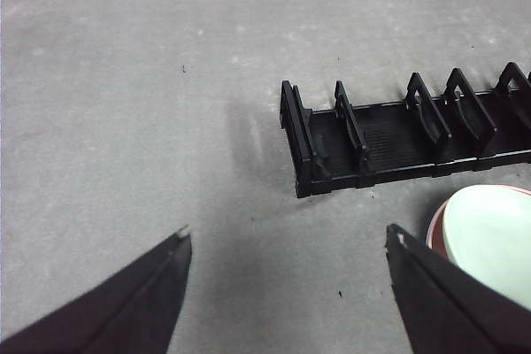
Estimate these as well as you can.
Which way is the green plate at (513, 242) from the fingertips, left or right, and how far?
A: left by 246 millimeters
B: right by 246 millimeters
B: right by 246 millimeters

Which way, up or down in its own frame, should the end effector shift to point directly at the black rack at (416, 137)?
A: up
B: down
B: down

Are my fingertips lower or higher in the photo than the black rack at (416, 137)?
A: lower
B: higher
A: lower

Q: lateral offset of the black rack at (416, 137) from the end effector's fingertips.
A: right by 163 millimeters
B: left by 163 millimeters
A: right by 163 millimeters

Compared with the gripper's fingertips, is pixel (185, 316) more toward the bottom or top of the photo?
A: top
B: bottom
B: bottom

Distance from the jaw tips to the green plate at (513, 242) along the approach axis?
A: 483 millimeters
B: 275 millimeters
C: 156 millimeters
B: 275 millimeters

